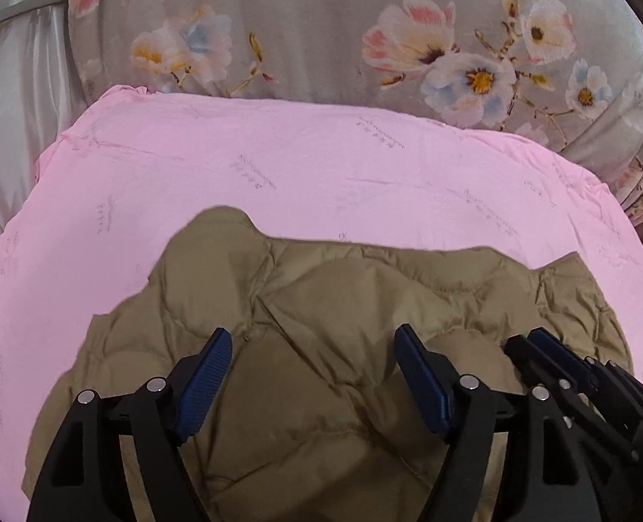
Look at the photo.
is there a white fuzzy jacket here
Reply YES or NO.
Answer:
NO.
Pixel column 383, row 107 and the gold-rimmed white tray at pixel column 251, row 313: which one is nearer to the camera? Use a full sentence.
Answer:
There isn't a gold-rimmed white tray in this view.
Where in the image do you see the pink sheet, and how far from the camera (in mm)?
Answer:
column 268, row 169, 365 mm
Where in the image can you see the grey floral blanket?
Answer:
column 312, row 38
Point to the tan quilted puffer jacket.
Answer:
column 334, row 301
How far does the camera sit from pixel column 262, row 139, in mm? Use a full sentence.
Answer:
The estimated depth of pixel column 262, row 139 from the camera is 408 mm.
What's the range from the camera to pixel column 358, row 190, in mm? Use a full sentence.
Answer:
From the viewpoint of this photo, pixel column 358, row 190 is 348 mm away.
